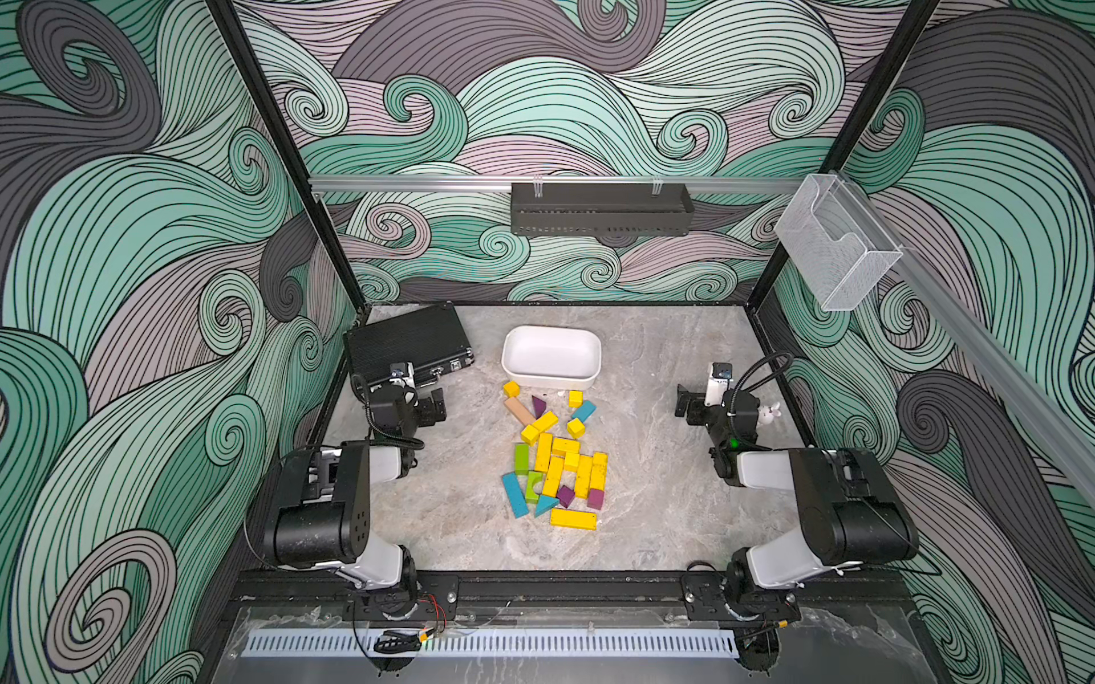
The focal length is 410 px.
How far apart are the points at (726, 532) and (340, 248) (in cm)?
114.1
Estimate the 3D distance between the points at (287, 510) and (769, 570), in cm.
65.1
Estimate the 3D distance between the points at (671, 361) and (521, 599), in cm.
66.7
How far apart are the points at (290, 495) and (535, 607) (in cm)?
49.3
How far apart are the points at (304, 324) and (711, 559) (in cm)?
102.4
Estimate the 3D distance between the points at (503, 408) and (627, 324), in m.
0.444
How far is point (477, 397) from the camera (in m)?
1.035
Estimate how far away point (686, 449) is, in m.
0.943
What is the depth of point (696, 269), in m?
1.190
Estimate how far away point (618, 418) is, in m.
0.989
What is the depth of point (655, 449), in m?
0.942
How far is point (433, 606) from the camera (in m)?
0.724
